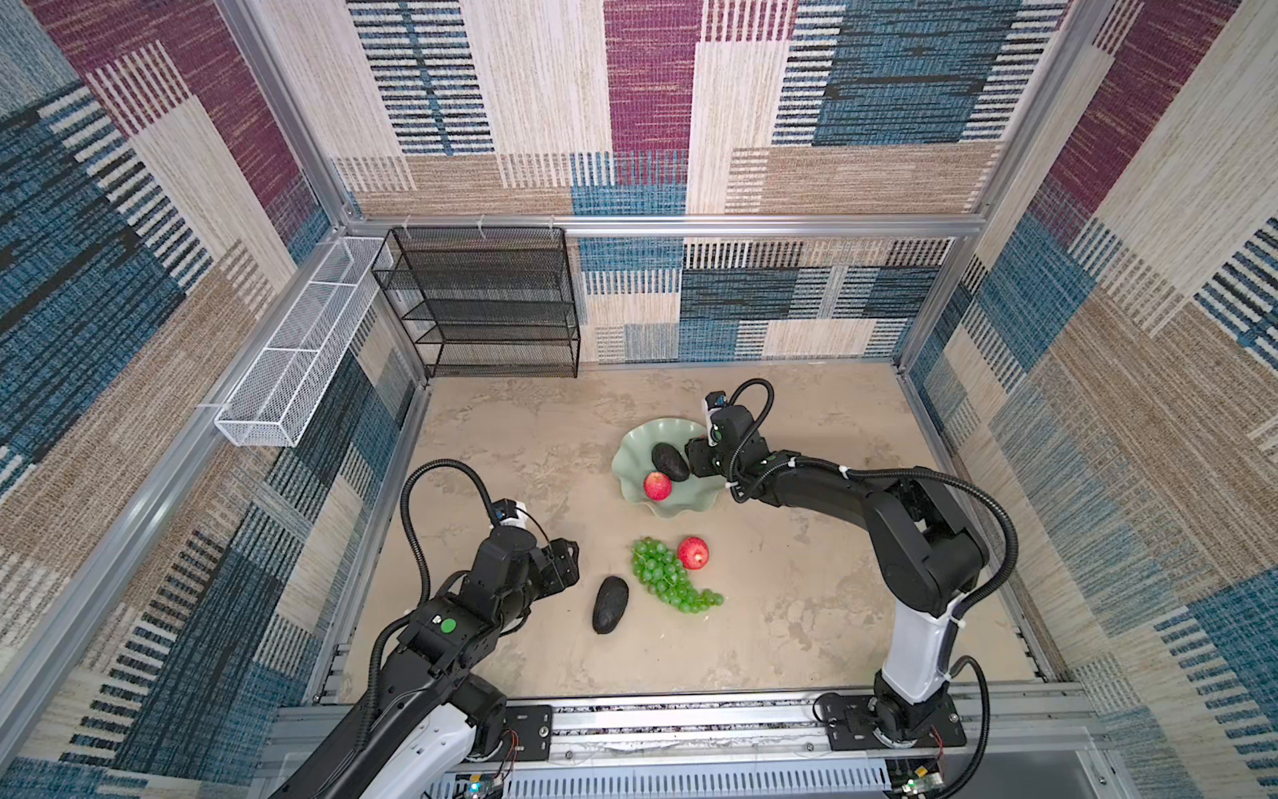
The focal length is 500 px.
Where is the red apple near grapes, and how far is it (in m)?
(693, 552), 0.878 m
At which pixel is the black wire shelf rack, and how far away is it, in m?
(473, 302), 1.122 m
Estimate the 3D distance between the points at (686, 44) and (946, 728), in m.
1.079
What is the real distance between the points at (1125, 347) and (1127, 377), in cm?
4.1
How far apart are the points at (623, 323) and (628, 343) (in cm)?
6.0
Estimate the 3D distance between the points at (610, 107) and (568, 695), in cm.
93.5
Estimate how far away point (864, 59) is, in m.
0.772
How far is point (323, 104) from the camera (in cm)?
80.7
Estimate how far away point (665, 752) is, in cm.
74.1
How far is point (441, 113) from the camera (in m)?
0.816
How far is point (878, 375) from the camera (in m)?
1.224
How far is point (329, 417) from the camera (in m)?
0.918
